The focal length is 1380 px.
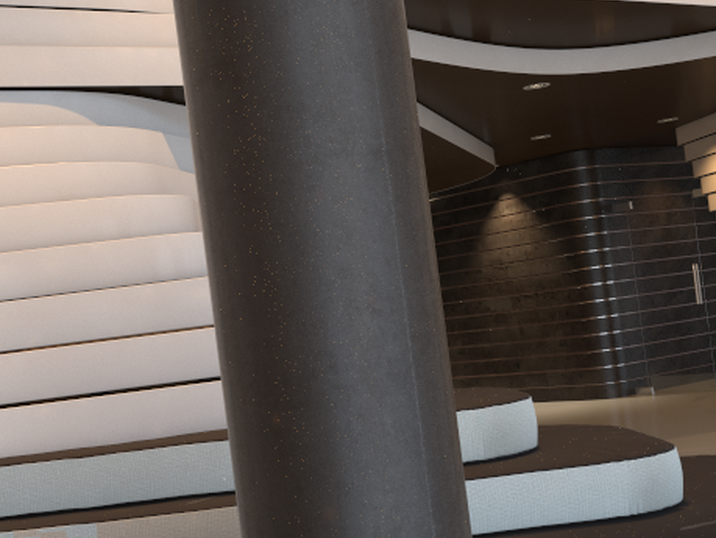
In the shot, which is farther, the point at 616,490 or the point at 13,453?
the point at 13,453

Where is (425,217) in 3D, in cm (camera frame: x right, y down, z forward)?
(11, -8, 221)

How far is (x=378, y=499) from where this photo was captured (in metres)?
2.08

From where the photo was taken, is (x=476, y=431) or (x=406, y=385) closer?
(x=406, y=385)

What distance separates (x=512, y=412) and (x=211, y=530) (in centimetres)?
101

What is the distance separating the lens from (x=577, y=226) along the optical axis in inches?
593

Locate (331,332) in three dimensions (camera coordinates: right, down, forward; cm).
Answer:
(-4, 10, 208)

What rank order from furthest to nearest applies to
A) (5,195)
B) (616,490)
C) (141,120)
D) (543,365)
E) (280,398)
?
1. (543,365)
2. (141,120)
3. (5,195)
4. (616,490)
5. (280,398)

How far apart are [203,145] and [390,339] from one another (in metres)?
0.43

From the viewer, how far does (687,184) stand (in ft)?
47.2

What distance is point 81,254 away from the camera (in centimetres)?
490

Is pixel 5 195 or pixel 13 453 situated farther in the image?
pixel 5 195

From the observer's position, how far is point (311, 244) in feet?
6.85

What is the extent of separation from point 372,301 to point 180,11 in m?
0.57

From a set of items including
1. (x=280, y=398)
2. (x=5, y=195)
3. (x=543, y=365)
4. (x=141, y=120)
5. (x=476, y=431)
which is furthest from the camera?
(x=543, y=365)

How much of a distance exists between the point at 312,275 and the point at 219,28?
41cm

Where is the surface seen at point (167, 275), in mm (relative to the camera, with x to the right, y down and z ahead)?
(-695, 23, 4987)

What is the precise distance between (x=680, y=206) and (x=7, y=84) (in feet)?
33.0

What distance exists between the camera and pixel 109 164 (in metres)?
5.51

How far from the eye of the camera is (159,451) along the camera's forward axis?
4.21m

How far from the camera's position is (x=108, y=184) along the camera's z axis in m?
5.49

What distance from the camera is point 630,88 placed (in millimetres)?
10854

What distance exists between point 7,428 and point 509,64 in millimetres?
5575
